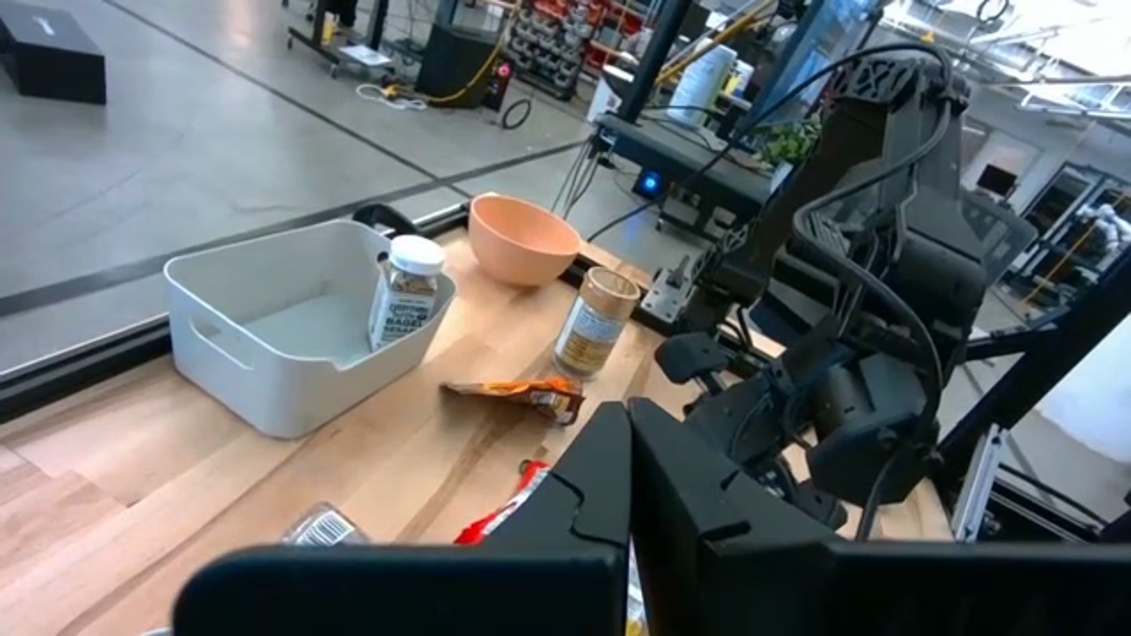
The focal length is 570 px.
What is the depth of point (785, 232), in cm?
65.3
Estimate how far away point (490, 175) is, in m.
3.72
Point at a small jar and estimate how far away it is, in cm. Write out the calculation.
Position in the image: (603, 306)
Edges: (570, 313), (618, 336)
Apparent size = sqrt((618 - 570)^2 + (336 - 313)^2) = 53 px
Physical size: about 5.4 cm
Depth = focal length * physical size / apparent size = 570 * 5.4 / 53 = 58.1 cm
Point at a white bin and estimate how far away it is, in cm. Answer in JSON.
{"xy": [273, 292], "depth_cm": 49.6}
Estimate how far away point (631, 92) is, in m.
1.23
